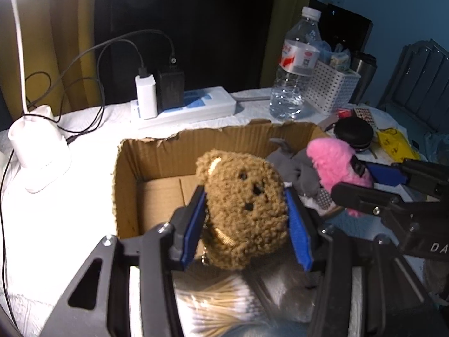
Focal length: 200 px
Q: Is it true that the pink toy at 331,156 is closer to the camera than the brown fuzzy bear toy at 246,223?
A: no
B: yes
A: A: no
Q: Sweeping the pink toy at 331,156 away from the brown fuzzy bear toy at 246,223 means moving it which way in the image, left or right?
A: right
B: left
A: A: right
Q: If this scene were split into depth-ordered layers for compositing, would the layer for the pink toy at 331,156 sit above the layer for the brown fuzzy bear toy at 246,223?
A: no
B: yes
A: A: no
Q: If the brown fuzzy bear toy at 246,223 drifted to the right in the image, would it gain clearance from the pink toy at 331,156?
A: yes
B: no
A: B: no
